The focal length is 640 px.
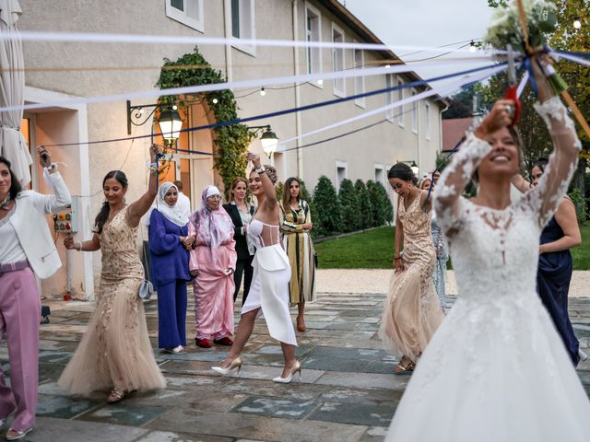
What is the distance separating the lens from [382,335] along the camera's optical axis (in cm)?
609

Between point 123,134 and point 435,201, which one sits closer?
point 435,201

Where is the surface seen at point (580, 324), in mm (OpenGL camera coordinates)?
(3592, -1306, -8062)

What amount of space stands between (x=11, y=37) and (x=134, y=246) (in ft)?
10.6

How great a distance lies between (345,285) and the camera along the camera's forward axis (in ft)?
42.5

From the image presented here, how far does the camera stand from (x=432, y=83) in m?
3.23

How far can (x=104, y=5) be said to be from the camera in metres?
10.9

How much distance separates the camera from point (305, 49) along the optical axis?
19.2 metres

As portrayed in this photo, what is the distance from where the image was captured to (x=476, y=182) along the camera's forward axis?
302cm

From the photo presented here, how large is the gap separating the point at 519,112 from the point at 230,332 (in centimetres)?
550

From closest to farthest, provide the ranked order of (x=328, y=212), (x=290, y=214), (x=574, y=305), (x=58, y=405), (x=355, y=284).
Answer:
(x=58, y=405), (x=290, y=214), (x=574, y=305), (x=355, y=284), (x=328, y=212)

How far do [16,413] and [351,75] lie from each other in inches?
131

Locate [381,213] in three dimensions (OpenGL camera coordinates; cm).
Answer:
(379, 34, -2816)

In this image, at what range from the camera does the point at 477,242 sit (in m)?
2.74

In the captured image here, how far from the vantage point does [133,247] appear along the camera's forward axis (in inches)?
218

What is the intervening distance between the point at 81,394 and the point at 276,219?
2.25 m

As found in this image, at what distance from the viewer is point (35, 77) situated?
373 inches

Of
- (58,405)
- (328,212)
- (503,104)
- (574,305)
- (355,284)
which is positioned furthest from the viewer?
(328,212)

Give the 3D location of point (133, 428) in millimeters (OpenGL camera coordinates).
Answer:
(-1146, -1472, -4535)

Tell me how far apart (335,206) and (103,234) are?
16.9 meters

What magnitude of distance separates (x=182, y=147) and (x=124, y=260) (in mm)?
9271

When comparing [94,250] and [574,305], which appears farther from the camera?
[574,305]
